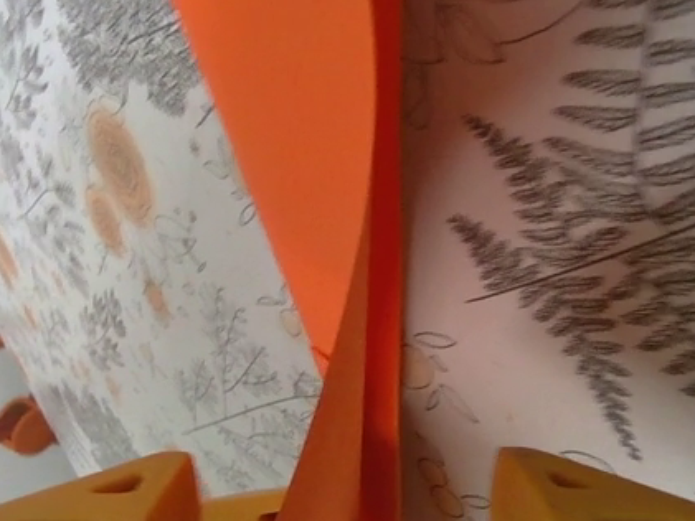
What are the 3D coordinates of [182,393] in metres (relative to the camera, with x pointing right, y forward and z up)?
(-0.068, 0.269, -0.055)

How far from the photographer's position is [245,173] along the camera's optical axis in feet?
0.486

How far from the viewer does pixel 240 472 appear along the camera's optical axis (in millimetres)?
257

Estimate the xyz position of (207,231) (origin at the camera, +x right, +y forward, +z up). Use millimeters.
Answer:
(-40, 187, 8)

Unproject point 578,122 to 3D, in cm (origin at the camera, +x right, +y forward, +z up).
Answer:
(3.1, 8.8, 1.9)

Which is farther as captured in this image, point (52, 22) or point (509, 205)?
point (52, 22)

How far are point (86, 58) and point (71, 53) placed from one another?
0.011 meters

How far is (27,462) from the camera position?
0.665 metres

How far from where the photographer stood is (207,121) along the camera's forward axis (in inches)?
6.33

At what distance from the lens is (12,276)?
441 millimetres

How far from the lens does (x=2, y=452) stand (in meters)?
0.657

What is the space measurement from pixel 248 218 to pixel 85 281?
6.84 inches

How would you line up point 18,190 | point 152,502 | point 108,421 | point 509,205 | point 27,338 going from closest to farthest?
point 152,502 < point 509,205 < point 18,190 < point 108,421 < point 27,338

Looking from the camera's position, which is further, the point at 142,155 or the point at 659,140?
the point at 142,155

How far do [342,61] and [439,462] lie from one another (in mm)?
91

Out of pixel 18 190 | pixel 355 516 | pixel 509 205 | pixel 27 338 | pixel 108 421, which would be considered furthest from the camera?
pixel 27 338

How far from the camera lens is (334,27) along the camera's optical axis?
110 millimetres

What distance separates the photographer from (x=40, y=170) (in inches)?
11.27

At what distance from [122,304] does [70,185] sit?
5.4cm

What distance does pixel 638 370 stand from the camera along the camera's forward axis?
98mm

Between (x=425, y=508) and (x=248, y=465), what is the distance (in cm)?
10.1
